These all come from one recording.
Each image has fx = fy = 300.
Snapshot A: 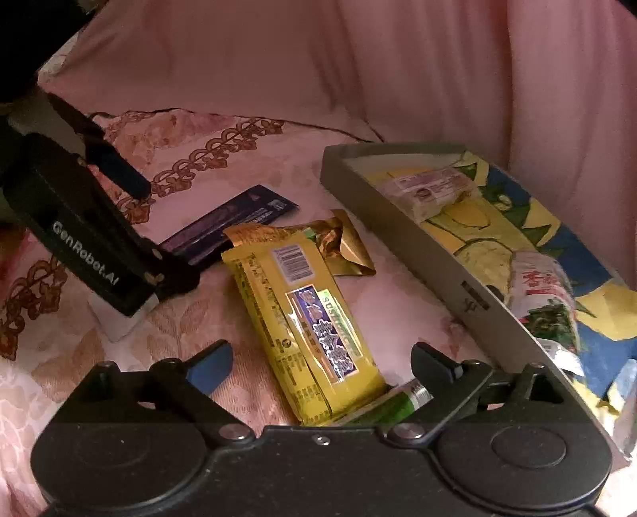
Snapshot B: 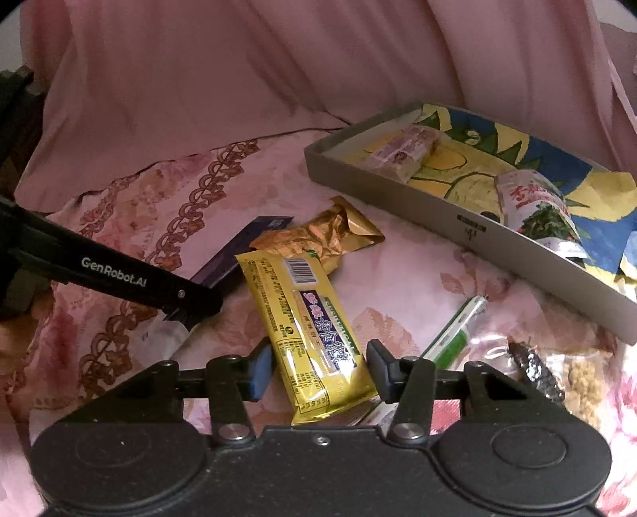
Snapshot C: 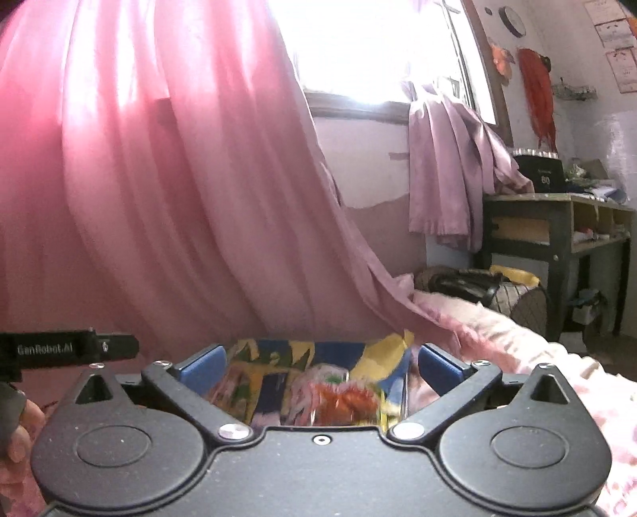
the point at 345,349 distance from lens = 55.5 cm
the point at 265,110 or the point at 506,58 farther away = the point at 506,58
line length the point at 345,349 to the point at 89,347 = 46.7 cm
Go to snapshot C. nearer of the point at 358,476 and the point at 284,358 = the point at 358,476
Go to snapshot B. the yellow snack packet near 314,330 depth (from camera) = 13.8 cm
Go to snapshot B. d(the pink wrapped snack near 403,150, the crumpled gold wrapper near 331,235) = 13.0 cm
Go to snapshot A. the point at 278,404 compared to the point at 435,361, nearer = the point at 435,361
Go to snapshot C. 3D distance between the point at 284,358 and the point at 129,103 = 65.7 cm
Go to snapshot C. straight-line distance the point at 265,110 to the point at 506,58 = 115.4 cm
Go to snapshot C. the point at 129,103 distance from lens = 47.7 cm
